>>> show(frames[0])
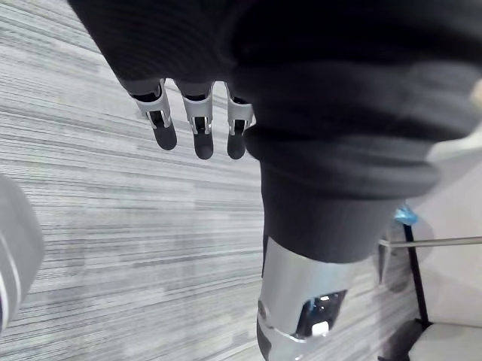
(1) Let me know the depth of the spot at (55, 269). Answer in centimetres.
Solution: About 44.3 cm.
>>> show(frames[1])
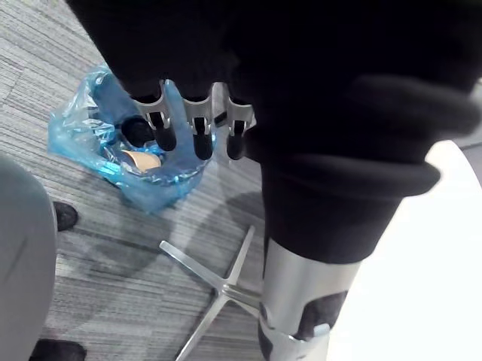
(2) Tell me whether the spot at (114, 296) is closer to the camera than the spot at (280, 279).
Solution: No
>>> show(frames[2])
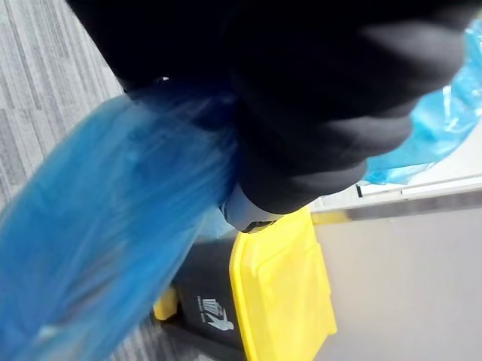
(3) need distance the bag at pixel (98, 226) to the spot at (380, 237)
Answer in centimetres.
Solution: roughly 61.8 cm
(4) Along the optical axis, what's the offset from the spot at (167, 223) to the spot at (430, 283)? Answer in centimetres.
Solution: 40.9 cm more distance.
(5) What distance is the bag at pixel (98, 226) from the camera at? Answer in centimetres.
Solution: Somewhere near 9.6 cm.
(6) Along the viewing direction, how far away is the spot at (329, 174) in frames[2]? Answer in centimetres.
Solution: I'd say 8.2 cm.
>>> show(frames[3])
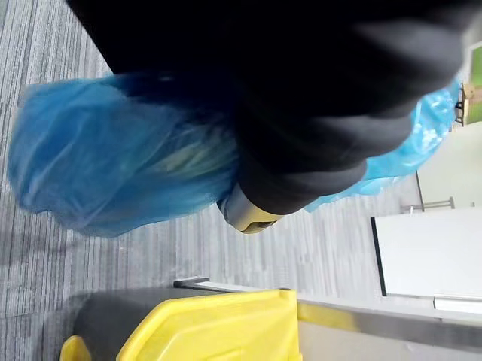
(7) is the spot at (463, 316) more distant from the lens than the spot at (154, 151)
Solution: Yes
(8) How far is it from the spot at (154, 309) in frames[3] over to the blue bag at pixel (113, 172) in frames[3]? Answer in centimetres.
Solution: Around 26.5 cm, point to point.
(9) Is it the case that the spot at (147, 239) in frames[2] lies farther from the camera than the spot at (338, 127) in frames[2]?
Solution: Yes
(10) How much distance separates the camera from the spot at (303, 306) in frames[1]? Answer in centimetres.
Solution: Depth: 7.2 cm.
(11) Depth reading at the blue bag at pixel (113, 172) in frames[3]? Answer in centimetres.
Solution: I'd estimate 9.4 cm.
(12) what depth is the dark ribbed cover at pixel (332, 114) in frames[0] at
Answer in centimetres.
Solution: Roughly 4.9 cm.
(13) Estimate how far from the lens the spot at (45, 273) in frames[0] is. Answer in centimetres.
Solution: 43.2 cm, roughly.
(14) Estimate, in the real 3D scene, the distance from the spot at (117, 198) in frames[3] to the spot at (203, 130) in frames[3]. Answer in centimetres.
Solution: Close to 5.1 cm.
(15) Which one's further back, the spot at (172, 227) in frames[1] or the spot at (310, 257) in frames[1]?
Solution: The spot at (172, 227) in frames[1], I'd say.
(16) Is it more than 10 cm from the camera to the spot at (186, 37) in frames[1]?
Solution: No
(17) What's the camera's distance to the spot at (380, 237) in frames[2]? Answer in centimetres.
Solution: Around 56.0 cm.
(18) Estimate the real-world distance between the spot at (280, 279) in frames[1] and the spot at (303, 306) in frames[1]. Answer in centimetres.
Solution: Just about 1.2 cm.
